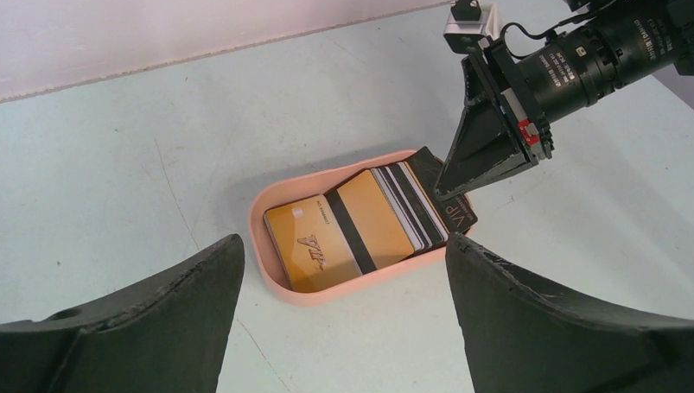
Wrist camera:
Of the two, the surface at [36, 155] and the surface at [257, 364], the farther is the surface at [36, 155].
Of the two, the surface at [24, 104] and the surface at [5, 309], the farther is the surface at [24, 104].
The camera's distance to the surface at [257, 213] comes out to 31.3 cm.
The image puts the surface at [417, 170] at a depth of 34.1 cm.
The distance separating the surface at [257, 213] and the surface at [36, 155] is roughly 21.1 cm.
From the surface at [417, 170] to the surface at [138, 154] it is 26.3 cm.
